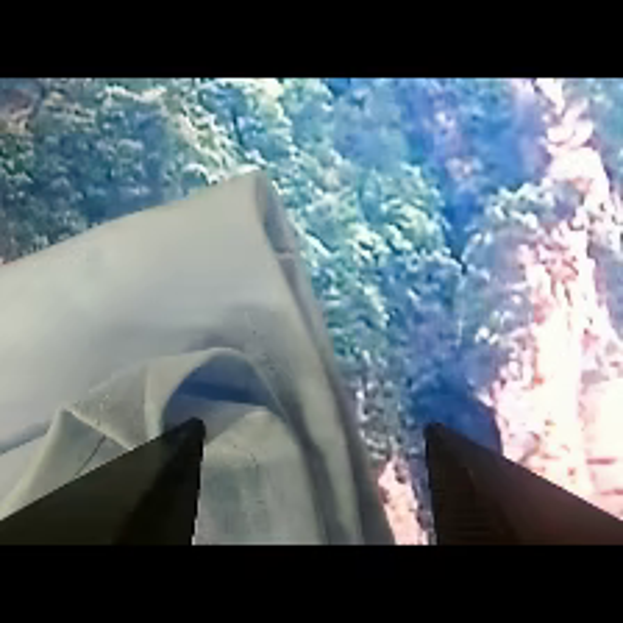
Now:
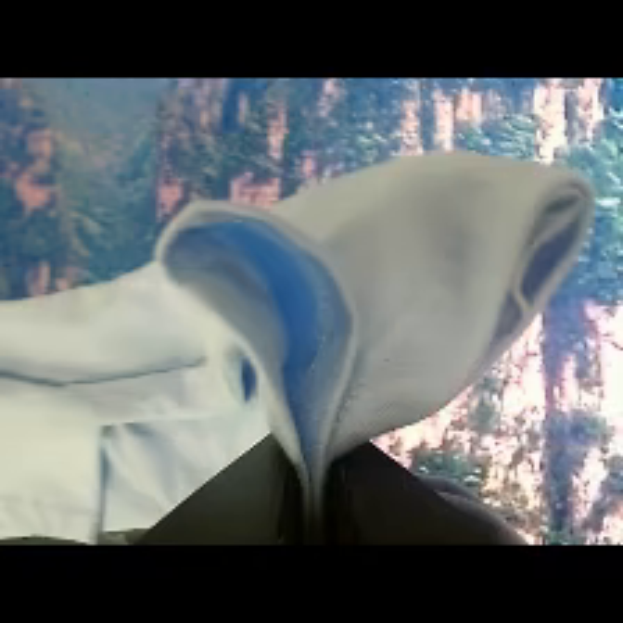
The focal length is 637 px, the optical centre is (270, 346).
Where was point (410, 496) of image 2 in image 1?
on the gripper
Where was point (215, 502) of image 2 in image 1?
on the gripper
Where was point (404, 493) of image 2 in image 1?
on the gripper
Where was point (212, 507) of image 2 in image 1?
on the gripper
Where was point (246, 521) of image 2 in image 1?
on the gripper
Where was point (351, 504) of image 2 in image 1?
on the gripper
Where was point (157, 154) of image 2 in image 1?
out of view
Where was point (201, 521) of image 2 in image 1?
on the gripper
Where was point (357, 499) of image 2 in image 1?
on the gripper
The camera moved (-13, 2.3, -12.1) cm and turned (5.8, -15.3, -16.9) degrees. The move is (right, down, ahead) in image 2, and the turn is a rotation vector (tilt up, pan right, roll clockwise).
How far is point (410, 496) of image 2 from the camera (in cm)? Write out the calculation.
In image 1: it moves with the camera, so can't triangulate
Depth ≈ 11.7 cm
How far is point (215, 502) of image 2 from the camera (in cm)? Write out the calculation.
In image 1: it moves with the camera, so can't triangulate
Depth ≈ 11.4 cm
